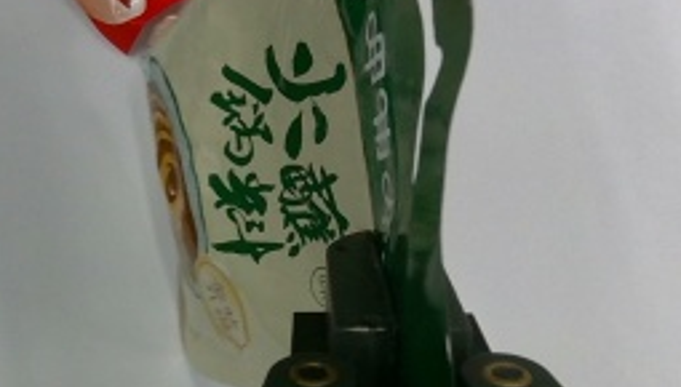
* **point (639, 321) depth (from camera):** 9.4 in
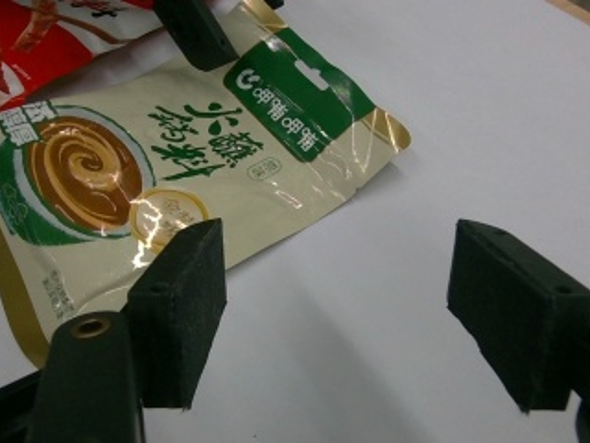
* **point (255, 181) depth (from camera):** 7.1 in
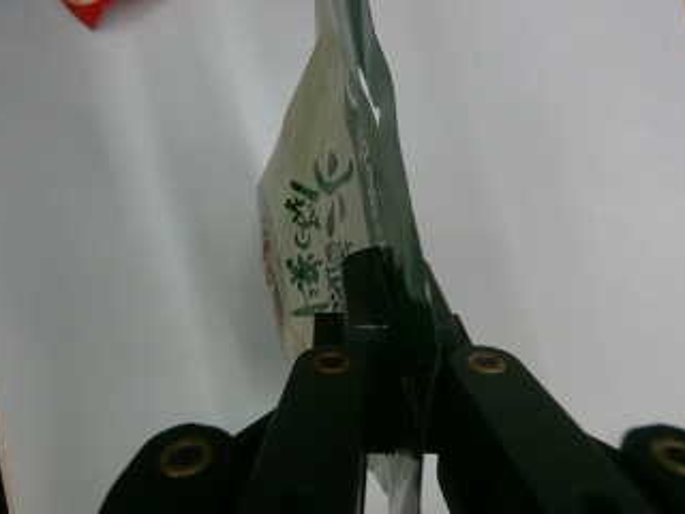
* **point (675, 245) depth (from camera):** 12.8 in
